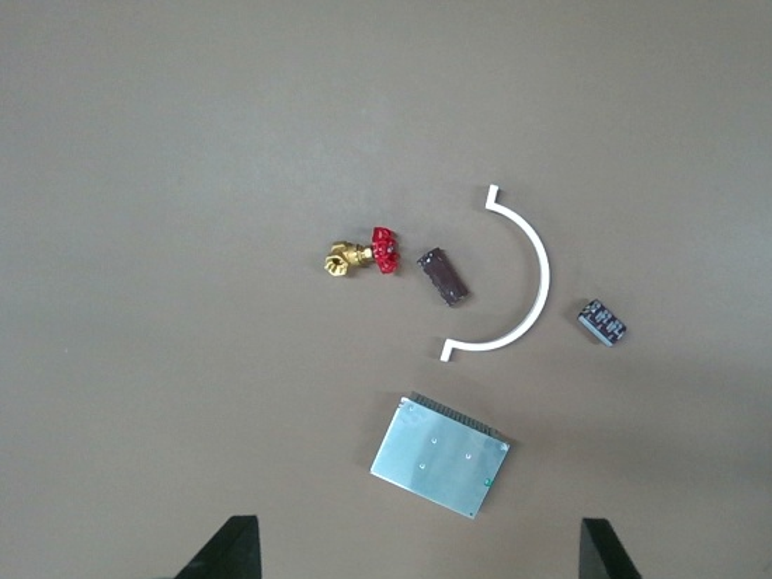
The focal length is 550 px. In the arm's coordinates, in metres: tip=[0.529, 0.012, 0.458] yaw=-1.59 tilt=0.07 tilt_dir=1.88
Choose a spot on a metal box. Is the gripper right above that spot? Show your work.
Metal box: pixel (440, 457)
Where the gripper would land: (472, 353)
Error right in the picture ≈ -0.037 m
Error up in the picture ≈ -0.115 m
Picture right, in the arm's axes = (cos(yaw), sin(yaw)) = (cos(-1.59), sin(-1.59)) = (-0.019, -1.000)
Picture up, in the arm's axes = (-sin(yaw), cos(yaw)) = (1.000, -0.019)
Move = error right · picture right + error up · picture up = -0.037 · (-0.019, -1.000) + (-0.115) · (1.000, -0.019) = (-0.114, 0.039) m
New position = tip + move = (0.529, 0.012) + (-0.114, 0.039) = (0.415, 0.051) m
Distance to move = √((-0.114)² + 0.039²) = 0.120 m
Lined up (within 0.02 m)? 0.120 ≥ 0.02, so no
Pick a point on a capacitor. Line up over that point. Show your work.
Capacitor: pixel (442, 276)
Where the gripper would land: (472, 353)
Error right in the picture ≈ -0.030 m
Error up in the picture ≈ 0.085 m
Picture right, in the arm's axes = (cos(yaw), sin(yaw)) = (cos(-1.59), sin(-1.59)) = (-0.019, -1.000)
Picture up, in the arm's axes = (-sin(yaw), cos(yaw)) = (1.000, -0.019)
Move = error right · picture right + error up · picture up = -0.030 · (-0.019, -1.000) + 0.085 · (1.000, -0.019) = (0.086, 0.028) m
New position = tip + move = (0.529, 0.012) + (0.086, 0.028) = (0.615, 0.040) m
Distance to move = √(0.086² + 0.028²) = 0.090 m
Lined up before moving (within 0.02 m)? 0.090 ≥ 0.02, so no
